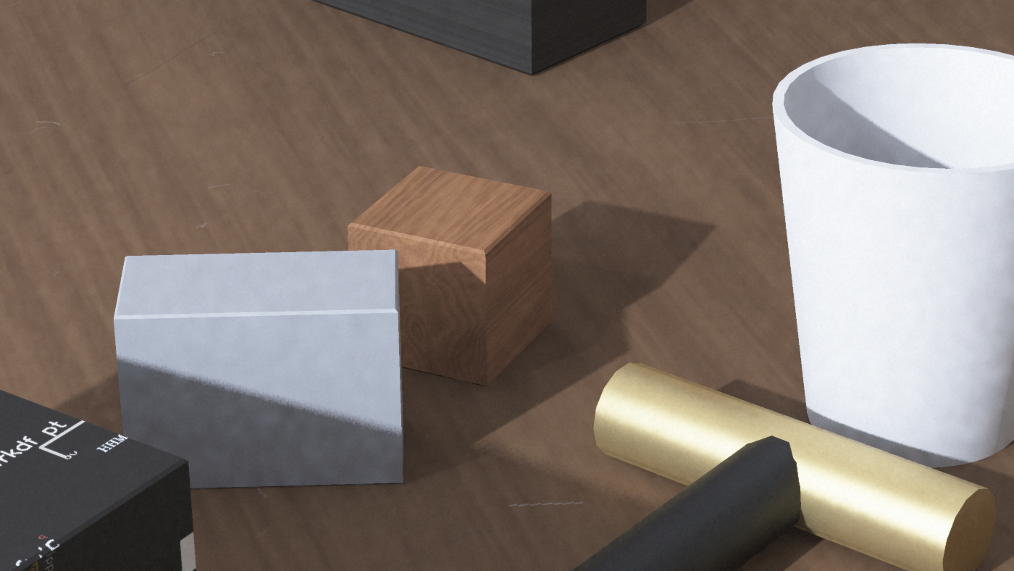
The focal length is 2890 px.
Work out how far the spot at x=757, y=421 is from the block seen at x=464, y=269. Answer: Around 10.5 cm.
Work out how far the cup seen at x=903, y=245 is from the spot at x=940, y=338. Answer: Around 3.1 cm.
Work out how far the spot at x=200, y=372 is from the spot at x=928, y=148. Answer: Around 21.8 cm.
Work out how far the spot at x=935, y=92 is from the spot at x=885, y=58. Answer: Around 1.8 cm.
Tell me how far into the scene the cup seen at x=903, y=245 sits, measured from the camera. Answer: Around 75.6 cm.
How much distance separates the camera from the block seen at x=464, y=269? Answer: Around 82.3 cm.
